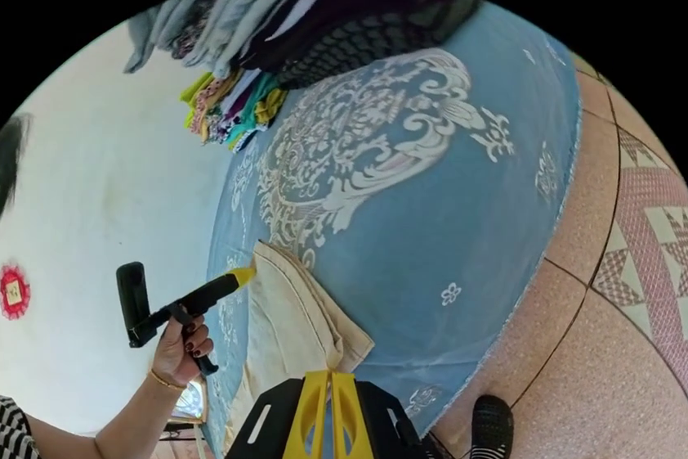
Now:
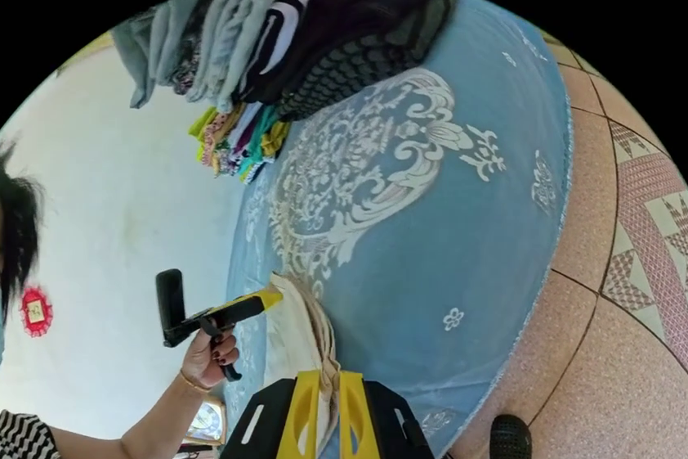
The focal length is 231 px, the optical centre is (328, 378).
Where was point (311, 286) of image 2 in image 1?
[302, 255]
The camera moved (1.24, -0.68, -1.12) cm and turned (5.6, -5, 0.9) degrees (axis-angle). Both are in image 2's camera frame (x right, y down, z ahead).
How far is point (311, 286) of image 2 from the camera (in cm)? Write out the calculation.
Match in image 1: (302, 255)
Lens distortion: too large to triangulate
Depth ≈ 32.2 cm
